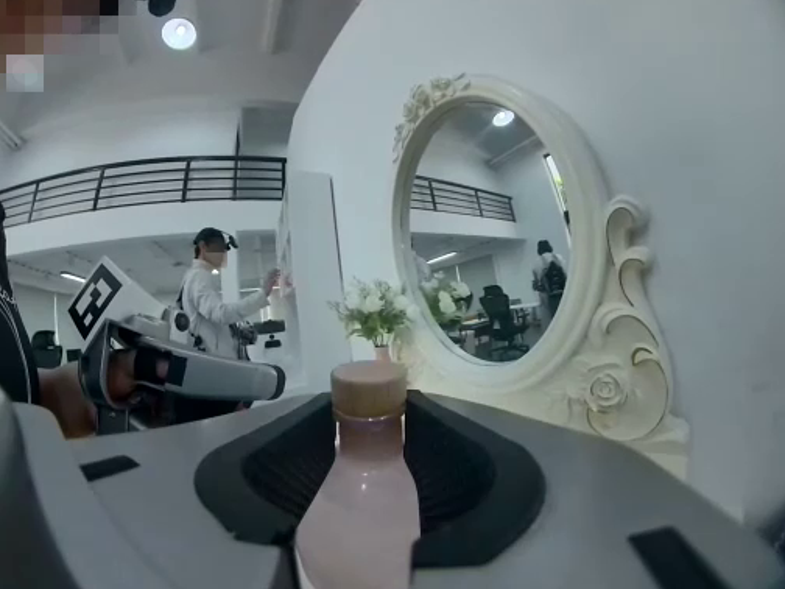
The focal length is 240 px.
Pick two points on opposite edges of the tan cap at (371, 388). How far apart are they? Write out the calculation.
True span ~ 3.2 cm
Endpoints: (330, 388), (405, 388)
Span in pixels = 405 - 330 = 75 px
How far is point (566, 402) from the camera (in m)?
0.270
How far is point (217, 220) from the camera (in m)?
3.076
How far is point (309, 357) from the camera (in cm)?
113.3
